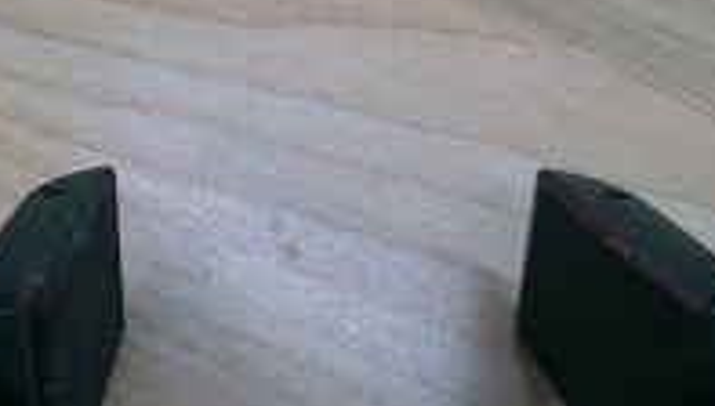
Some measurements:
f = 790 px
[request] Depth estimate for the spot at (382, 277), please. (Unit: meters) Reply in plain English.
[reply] From the viewpoint of this photo, the spot at (382, 277) is 0.120 m away.
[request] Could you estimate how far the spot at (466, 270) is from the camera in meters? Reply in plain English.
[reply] The camera sees the spot at (466, 270) at a depth of 0.122 m.
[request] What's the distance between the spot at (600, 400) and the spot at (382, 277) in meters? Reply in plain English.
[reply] The distance of the spot at (600, 400) from the spot at (382, 277) is about 0.041 m.
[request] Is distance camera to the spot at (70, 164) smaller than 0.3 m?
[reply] Yes.
